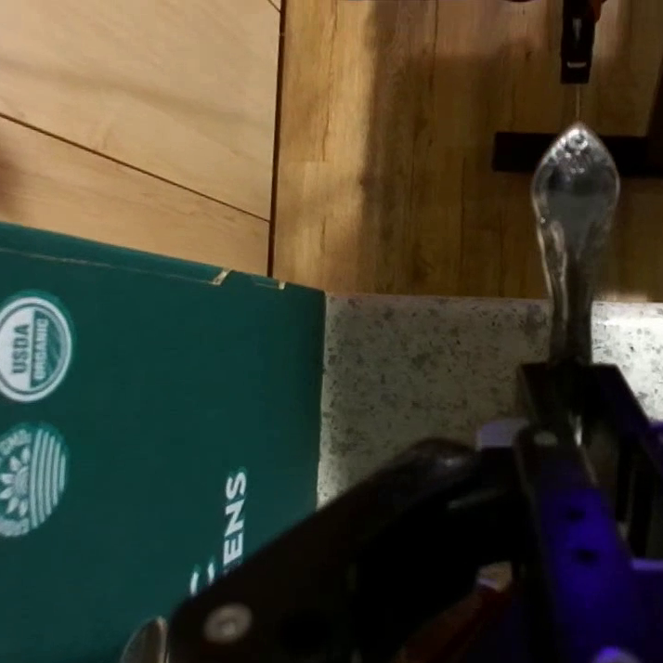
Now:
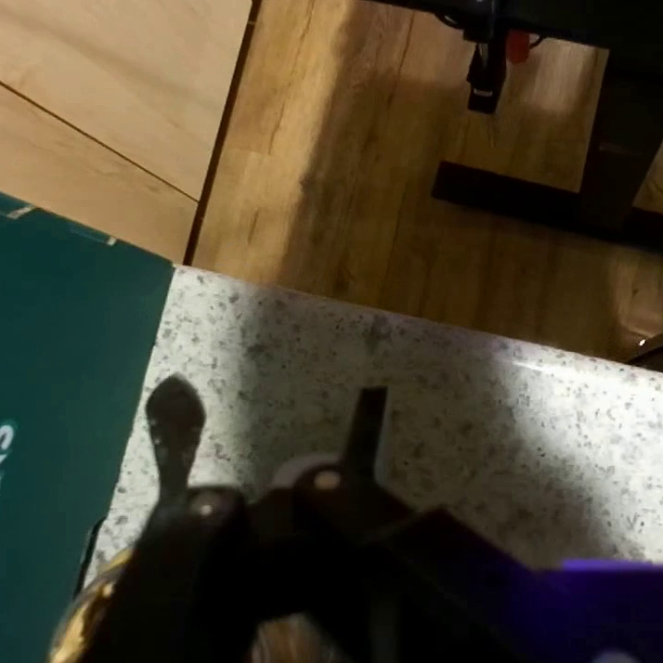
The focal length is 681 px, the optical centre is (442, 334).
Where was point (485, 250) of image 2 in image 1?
hidden
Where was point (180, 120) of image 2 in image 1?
[239, 146]
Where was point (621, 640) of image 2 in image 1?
on the gripper
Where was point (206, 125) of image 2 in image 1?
[262, 146]
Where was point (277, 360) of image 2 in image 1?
[442, 366]
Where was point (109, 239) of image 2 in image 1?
[279, 283]
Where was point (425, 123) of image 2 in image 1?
[470, 98]
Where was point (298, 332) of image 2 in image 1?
[457, 336]
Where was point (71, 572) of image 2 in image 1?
hidden
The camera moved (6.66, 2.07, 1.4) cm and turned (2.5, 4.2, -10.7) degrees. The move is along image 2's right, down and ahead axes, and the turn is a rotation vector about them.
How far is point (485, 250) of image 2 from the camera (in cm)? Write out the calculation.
Match in image 1: hidden, so can't triangulate
Depth ≈ 124.8 cm
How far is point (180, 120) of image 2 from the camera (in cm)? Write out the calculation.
Match in image 1: (239, 146)
Lens distortion: small
With the camera's turn undone = (239, 146) rotated by (-2.5, -4.2, 10.7) degrees = (223, 134)
Parallax in x = 223 - 180 = 43 px
Pixels from centre = 223 - 442 = -219 px
Depth = (focal length × move right - pixels from centre × move ahead) / parallax = (681 × 6.66 - (-219) × 1.4) / 43 = (4535.46 - (-306.6)) / 43 = 4842.06 / 43 = 112.6 cm
